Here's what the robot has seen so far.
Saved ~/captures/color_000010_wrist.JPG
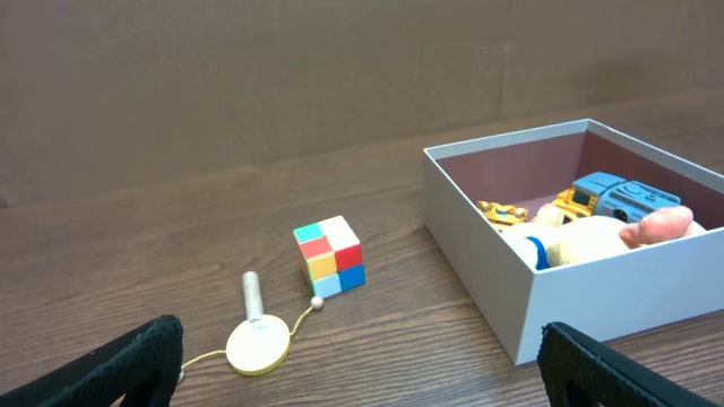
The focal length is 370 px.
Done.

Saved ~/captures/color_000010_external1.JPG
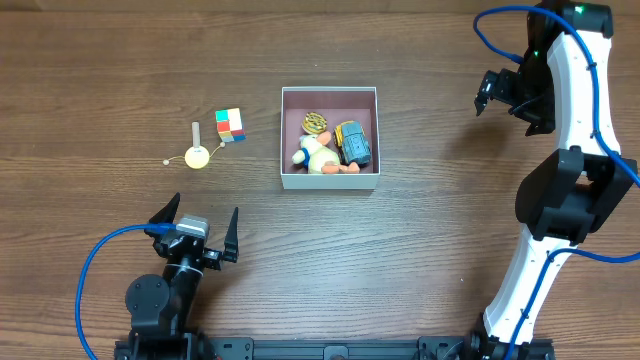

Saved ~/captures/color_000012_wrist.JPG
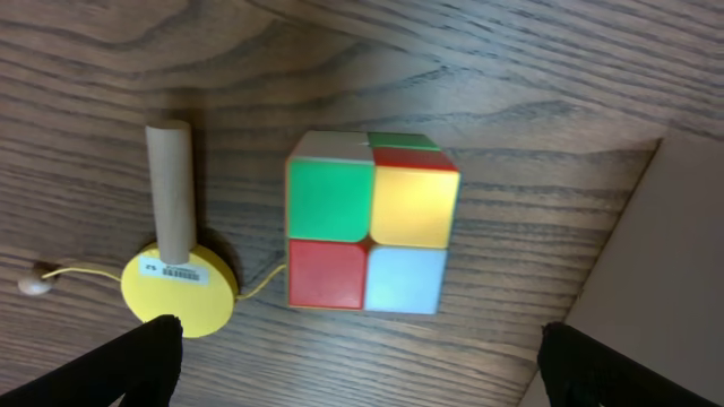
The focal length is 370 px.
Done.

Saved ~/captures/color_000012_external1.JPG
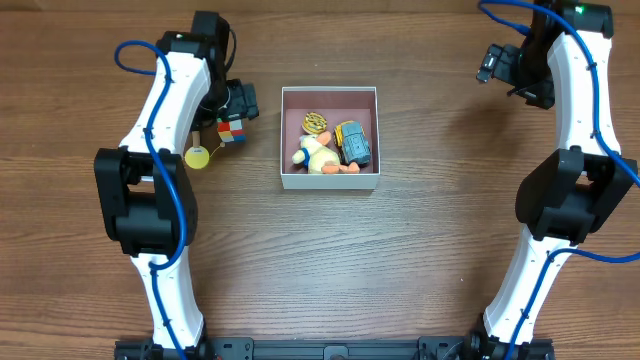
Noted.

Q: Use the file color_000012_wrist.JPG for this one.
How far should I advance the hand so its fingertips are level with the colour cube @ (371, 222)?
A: 2.4 cm
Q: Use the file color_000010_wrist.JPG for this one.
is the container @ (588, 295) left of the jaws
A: No
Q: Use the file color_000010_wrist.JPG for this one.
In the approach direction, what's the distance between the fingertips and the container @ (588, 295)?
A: 11.6 cm
